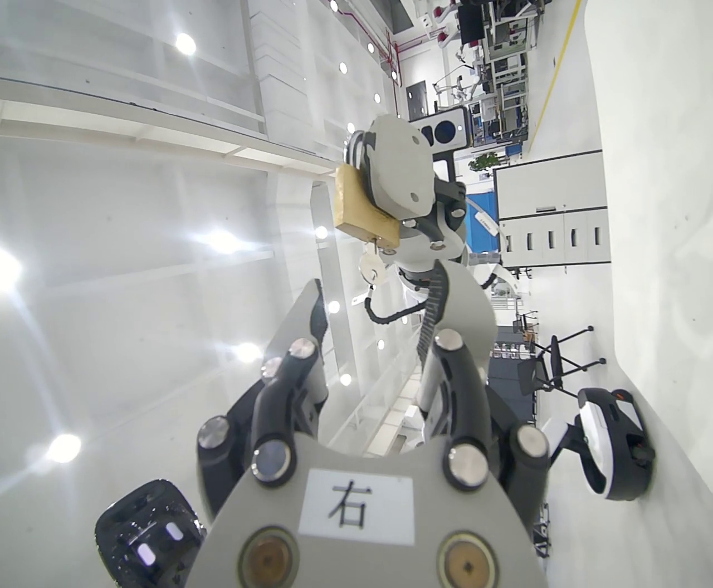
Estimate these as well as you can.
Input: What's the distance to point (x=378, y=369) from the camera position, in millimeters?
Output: 6543 millimeters
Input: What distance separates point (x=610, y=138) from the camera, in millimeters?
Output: 391 millimeters
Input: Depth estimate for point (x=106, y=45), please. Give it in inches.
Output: 104.6 inches
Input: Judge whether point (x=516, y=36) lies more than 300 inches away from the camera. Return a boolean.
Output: false
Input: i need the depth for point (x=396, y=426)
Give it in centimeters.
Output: 620.8 centimeters
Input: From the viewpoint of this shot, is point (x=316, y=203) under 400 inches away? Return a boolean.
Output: true
